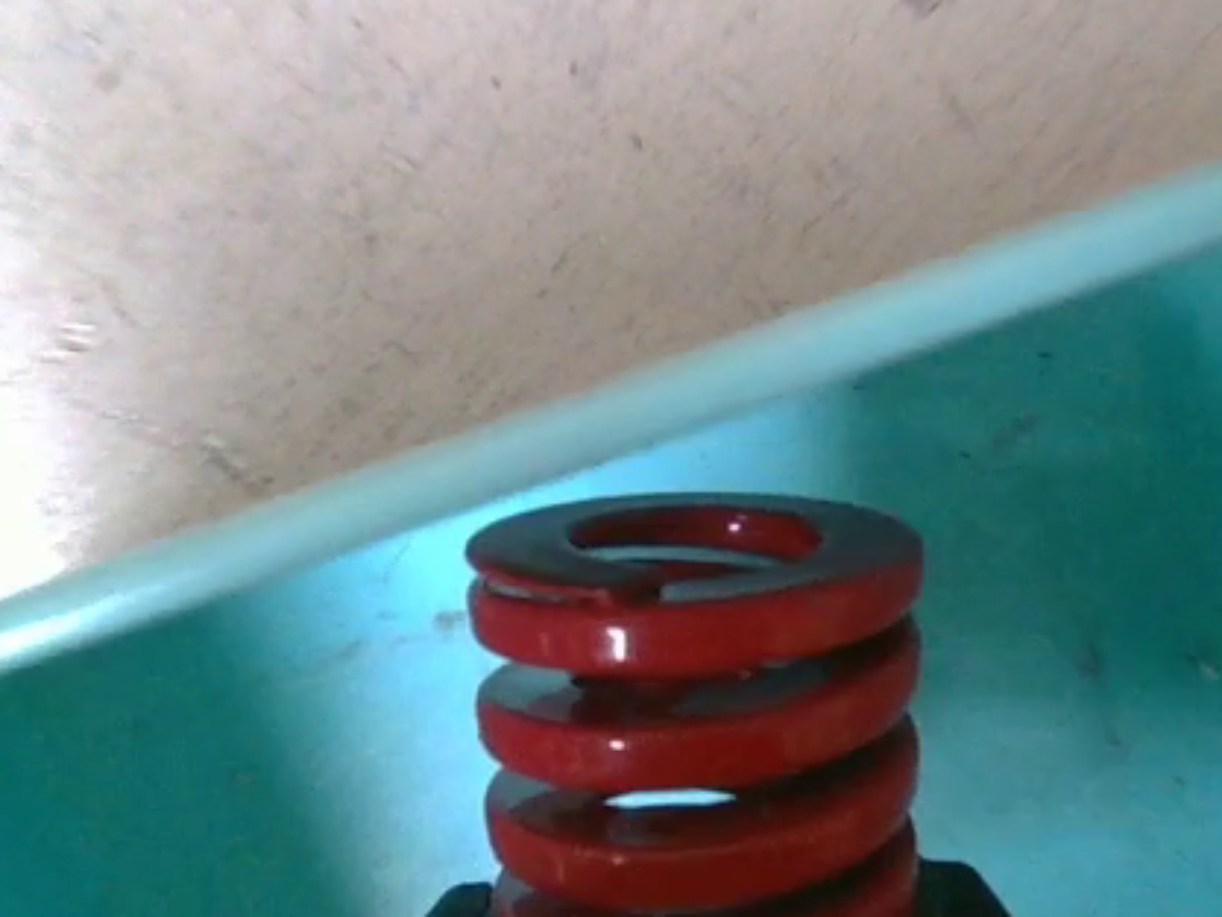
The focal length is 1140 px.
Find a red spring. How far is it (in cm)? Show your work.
Location: (710, 648)
Endpoints: (505, 868), (915, 868)
Size in pixels = 915 - 505 = 410 px
Real size ~ 2.8 cm
Distance = focal length * real size / size in pixels = 1140 * 2.8 / 410 = 7.8 cm
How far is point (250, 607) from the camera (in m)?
0.119
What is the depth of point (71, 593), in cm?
11.8
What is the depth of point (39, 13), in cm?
10.6
